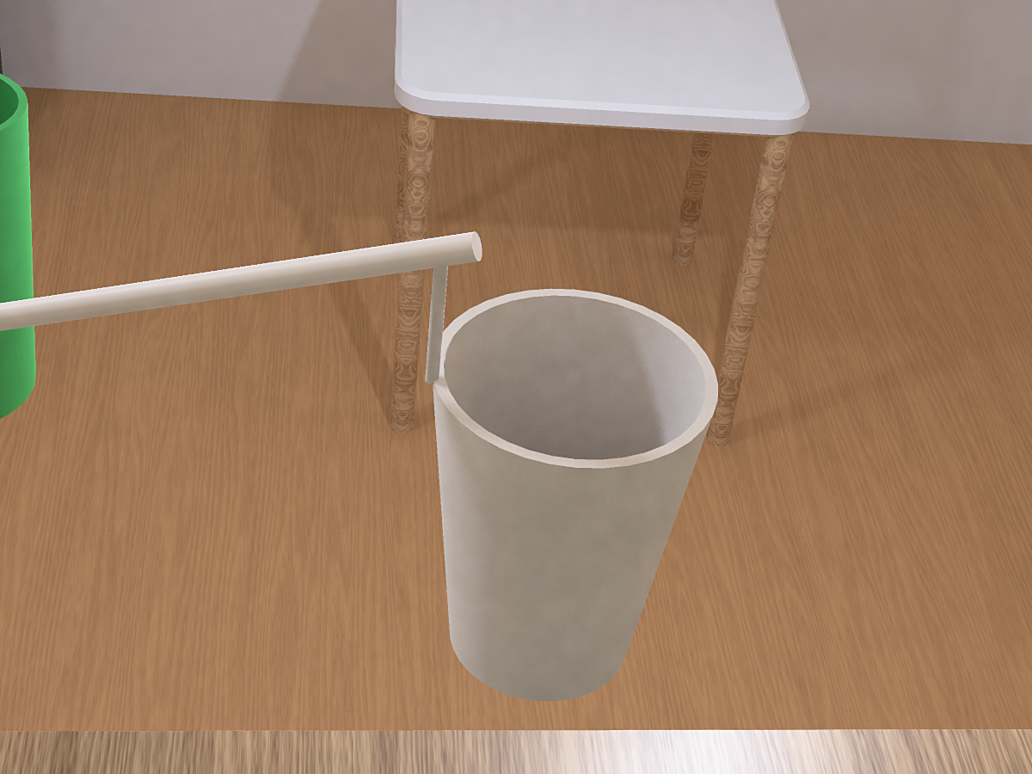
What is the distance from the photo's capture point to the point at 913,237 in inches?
102.68

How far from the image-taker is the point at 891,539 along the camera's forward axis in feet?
6.900

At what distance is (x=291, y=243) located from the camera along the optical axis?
2.458 metres

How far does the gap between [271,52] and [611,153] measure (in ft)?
1.710

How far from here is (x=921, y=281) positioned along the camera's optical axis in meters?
2.523

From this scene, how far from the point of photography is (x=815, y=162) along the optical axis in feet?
9.008

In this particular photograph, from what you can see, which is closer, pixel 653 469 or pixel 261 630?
pixel 653 469

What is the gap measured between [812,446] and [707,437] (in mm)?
129

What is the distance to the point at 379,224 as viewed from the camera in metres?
2.514

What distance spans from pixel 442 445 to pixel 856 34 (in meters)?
2.383

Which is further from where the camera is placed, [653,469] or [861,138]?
[861,138]

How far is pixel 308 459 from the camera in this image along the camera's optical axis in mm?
2121

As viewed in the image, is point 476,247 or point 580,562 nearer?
point 476,247

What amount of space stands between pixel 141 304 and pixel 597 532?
12.3 cm

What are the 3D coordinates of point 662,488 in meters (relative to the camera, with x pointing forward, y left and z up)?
(0.442, -0.035, -0.025)

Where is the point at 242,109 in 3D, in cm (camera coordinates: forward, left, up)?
(271.8, 40.5, 41.0)

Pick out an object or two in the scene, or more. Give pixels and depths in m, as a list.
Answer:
- cup [553,520]: 0.439 m

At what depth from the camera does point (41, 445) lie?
2.100m
